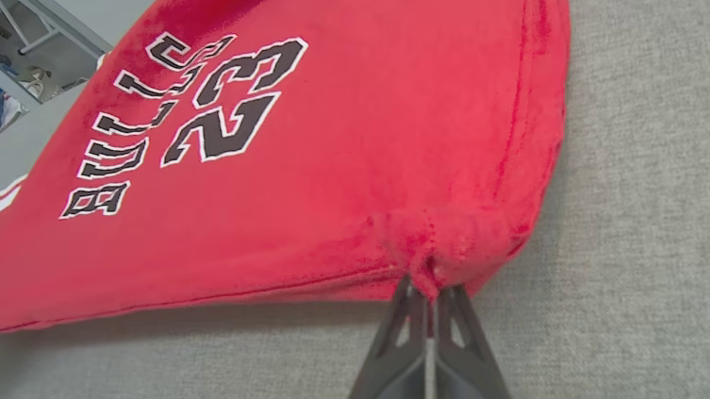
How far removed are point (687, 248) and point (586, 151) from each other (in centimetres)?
4.5

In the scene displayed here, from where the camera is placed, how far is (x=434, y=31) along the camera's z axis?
209mm

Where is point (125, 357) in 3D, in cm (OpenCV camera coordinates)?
(-10.6, 7.4, 22.1)

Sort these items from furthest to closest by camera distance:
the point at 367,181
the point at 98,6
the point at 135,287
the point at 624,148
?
the point at 98,6 → the point at 135,287 → the point at 367,181 → the point at 624,148

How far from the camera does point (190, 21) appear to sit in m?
0.354

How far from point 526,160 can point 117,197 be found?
225 millimetres

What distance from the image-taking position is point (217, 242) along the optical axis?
205 mm

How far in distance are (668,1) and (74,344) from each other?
1.020ft

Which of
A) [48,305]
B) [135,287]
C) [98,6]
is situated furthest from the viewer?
[98,6]

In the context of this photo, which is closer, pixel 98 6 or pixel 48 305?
pixel 48 305

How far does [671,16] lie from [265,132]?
0.176 m

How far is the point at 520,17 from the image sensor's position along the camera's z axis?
185 mm

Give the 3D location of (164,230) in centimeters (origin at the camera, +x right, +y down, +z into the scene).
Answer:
(-8.9, 1.5, 22.9)

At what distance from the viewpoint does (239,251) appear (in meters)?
0.194

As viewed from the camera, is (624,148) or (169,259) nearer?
(624,148)

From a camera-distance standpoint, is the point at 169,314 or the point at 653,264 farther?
the point at 169,314

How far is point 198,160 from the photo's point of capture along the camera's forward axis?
0.252m

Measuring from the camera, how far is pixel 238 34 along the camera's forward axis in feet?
1.084

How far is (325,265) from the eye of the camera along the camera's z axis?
151mm

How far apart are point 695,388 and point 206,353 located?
173 millimetres

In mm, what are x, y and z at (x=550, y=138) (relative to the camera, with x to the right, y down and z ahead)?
(63, -20, 146)

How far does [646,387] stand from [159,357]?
7.51 inches

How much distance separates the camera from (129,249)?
0.772ft
